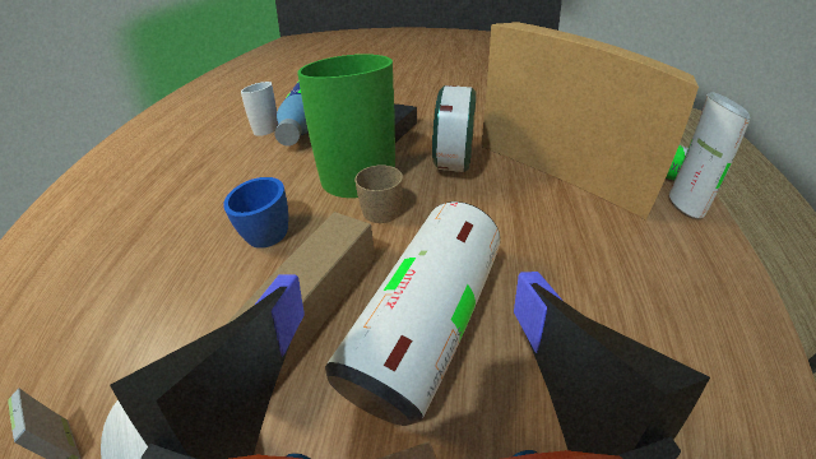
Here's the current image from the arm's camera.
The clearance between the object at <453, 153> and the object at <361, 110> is 36 mm.
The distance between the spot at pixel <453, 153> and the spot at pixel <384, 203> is 81 mm.
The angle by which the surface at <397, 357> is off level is 17 deg.
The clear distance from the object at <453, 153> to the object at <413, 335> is 83 mm.
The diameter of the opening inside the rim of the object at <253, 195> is 44 mm.
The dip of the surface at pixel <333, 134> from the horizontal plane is 89 deg.
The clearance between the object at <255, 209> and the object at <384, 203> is 58 mm.
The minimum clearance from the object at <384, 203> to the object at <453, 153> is 43 mm.
